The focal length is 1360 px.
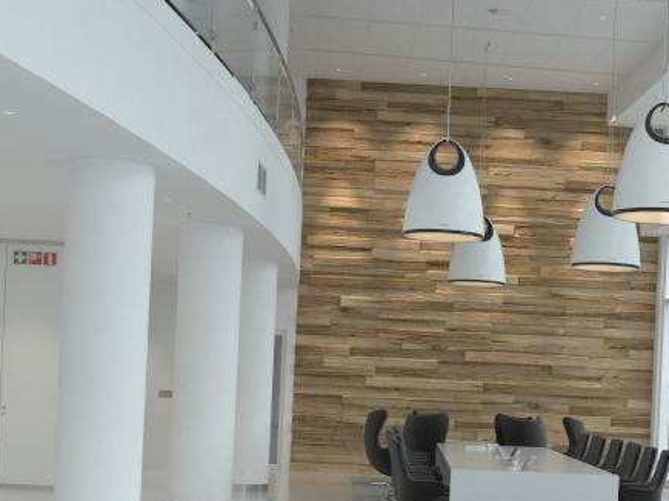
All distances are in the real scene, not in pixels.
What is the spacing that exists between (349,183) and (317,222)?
857 mm

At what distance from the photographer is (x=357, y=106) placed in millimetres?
23795

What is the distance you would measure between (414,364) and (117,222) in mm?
12969

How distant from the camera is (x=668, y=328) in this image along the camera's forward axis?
22.6 metres

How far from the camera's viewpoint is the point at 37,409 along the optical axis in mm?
17477

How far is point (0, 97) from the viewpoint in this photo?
8889 millimetres

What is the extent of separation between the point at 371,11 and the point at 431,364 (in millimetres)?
6501

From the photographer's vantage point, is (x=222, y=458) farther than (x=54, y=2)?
Yes

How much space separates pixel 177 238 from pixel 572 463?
5.56 meters

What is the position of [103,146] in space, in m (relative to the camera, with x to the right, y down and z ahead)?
(-1.67, -0.74, 10.44)

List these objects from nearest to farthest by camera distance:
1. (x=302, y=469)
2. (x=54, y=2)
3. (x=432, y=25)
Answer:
(x=54, y=2) < (x=432, y=25) < (x=302, y=469)

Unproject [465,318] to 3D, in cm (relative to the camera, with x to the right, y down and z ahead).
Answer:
(222, 116, 2327)

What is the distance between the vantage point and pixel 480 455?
49.0 feet

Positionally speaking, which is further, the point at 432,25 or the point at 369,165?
the point at 369,165

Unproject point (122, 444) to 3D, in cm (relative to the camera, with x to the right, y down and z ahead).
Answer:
(-163, 151, 1070)

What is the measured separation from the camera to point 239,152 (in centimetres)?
1314

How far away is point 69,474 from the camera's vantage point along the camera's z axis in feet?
34.9

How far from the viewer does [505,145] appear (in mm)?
23547

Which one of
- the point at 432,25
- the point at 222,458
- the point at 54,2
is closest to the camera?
the point at 54,2

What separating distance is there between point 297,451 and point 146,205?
12865mm

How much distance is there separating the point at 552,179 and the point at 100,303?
546 inches

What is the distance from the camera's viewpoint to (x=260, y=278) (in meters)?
18.4

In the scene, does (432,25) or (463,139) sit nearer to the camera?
(432,25)
